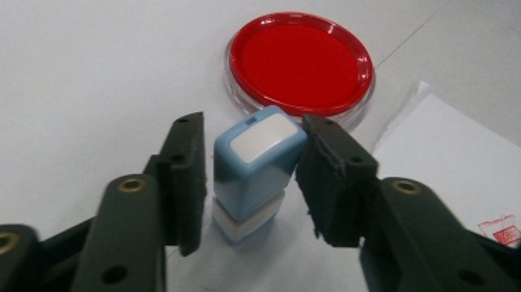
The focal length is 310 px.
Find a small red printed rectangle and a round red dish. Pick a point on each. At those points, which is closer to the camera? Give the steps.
Small red printed rectangle: pixel (507, 235), depth: about 13.1 cm
Round red dish: pixel (301, 62), depth: about 16.0 cm
Depths: 13.1 < 16.0
Closer to the camera: small red printed rectangle
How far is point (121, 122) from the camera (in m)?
0.15
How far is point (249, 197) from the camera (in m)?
0.09
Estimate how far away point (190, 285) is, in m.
0.11
